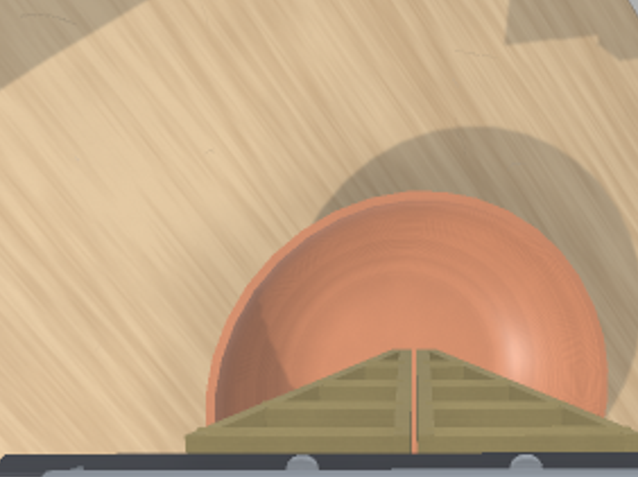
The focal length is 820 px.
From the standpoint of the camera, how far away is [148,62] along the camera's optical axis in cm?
30.0

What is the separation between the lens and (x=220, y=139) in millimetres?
307

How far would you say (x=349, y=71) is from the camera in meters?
0.312

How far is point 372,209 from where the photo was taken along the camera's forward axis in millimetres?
283

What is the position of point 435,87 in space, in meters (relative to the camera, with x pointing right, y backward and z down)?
(0.046, -0.318, -0.060)

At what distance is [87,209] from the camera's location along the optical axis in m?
0.302

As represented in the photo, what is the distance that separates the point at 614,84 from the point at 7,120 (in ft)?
0.766

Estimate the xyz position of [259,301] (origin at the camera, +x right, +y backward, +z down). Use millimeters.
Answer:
(-20, -288, 22)

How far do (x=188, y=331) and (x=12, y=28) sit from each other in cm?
12.2

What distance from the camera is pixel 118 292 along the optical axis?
1.005 feet

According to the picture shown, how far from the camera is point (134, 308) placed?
0.308 m

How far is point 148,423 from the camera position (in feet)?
1.027
